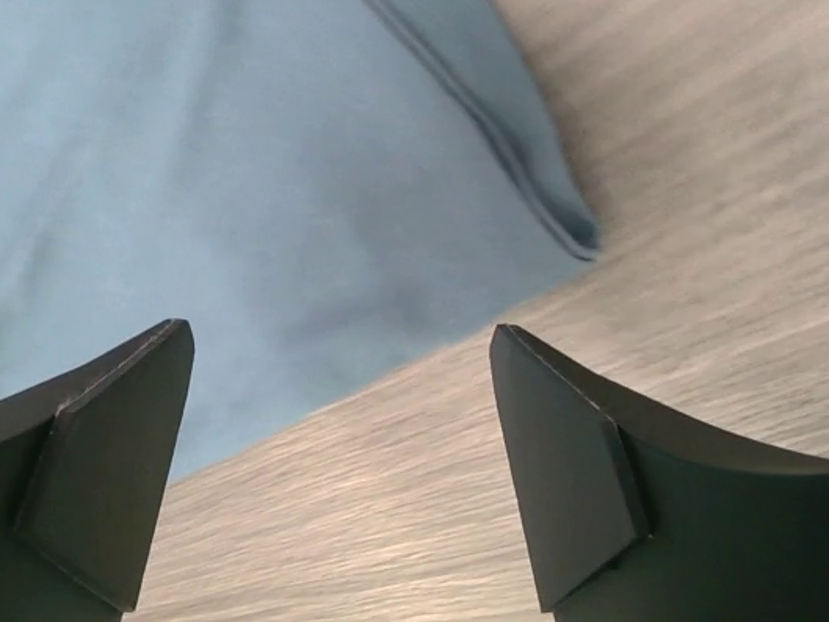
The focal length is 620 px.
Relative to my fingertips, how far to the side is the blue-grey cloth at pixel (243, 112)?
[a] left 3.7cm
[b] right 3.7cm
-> [a]
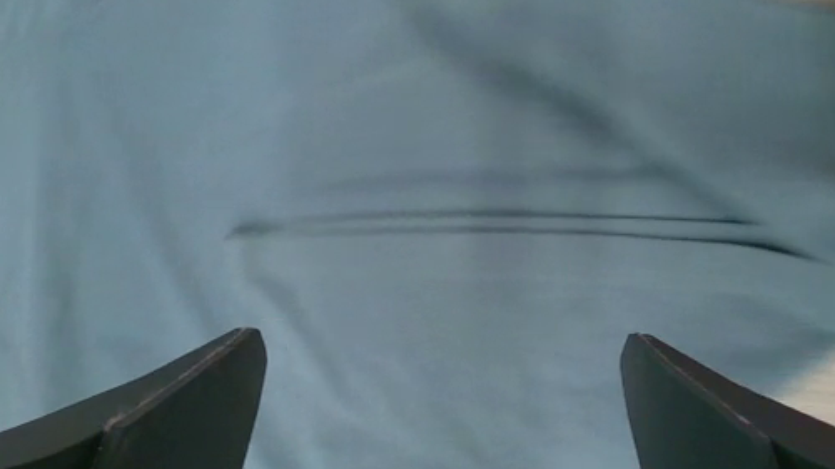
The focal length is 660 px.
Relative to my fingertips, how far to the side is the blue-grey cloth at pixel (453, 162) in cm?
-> Right 0.4cm
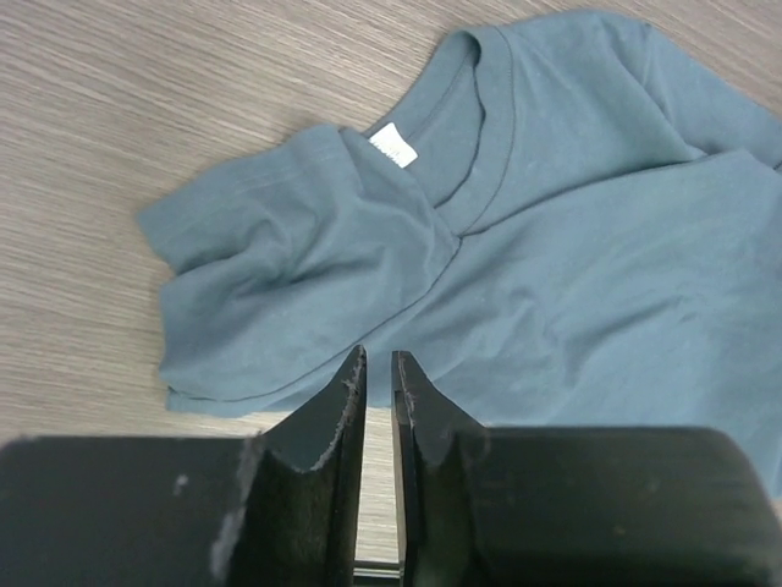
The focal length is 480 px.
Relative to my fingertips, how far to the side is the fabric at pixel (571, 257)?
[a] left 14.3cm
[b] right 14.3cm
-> [b]
